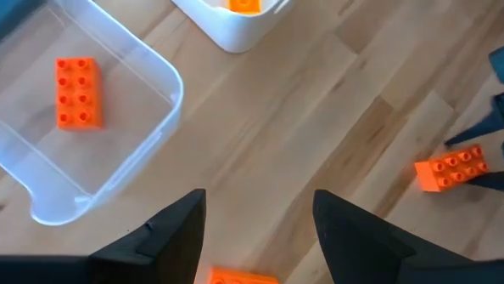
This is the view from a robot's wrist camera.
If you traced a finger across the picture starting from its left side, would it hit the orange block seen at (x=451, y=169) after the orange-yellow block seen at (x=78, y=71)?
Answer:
Yes.
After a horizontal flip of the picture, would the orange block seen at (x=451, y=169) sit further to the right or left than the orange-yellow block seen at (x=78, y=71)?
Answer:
Left.
